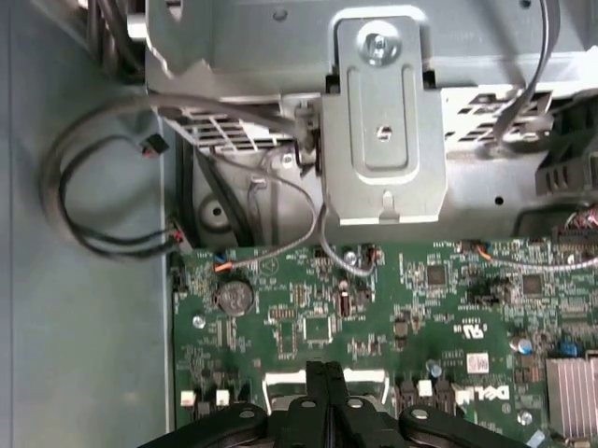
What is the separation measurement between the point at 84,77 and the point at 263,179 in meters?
0.117

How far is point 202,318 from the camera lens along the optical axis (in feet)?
0.744

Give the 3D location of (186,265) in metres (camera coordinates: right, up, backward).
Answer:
(-0.069, -0.023, -0.230)

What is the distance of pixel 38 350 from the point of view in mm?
119

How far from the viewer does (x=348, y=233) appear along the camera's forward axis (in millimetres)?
240

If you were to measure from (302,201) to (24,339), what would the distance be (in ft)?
0.547

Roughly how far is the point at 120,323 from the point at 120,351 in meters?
0.013

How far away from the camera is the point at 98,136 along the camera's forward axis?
0.488 ft

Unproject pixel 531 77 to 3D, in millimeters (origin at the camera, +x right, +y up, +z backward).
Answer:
(94, 62, -148)

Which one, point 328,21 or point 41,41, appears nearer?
point 41,41

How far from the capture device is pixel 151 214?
20.7 cm

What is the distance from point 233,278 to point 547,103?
0.607ft

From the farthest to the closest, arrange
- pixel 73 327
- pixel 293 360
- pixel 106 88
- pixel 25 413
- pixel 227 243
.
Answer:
pixel 227 243 > pixel 293 360 > pixel 106 88 > pixel 73 327 > pixel 25 413

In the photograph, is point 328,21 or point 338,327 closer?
point 328,21

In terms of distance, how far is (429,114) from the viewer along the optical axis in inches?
5.80

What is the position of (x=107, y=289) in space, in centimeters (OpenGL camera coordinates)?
(-8.4, -2.7, -16.2)

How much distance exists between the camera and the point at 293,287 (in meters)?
0.228

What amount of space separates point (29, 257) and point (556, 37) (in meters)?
0.201

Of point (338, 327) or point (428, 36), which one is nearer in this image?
point (428, 36)

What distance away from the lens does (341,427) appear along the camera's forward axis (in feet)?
0.328

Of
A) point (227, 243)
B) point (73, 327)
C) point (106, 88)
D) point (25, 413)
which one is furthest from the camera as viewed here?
point (227, 243)

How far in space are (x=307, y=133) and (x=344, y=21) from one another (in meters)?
0.048

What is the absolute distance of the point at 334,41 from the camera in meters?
0.151
